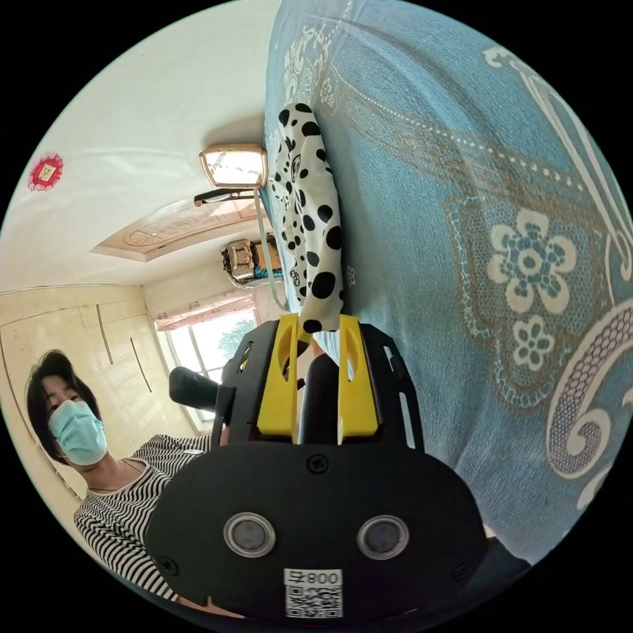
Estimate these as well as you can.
1. At what distance from the camera does the surface at (219, 287) appear?
3.85 metres
2. Which is farther from the spot the photo was taken from, the surface at (384, 209) or the surface at (166, 292)?
The surface at (166, 292)
3. Distance from camera to the surface at (165, 271): does it exceed 1.3 metres? Write 1 for yes and 0 for no.
1
4. The surface at (236, 313) is how far from the camera?
4.22 metres
5. I'd like to know which is nearer the camera: the surface at (217, 372) or the surface at (368, 177).
The surface at (368, 177)
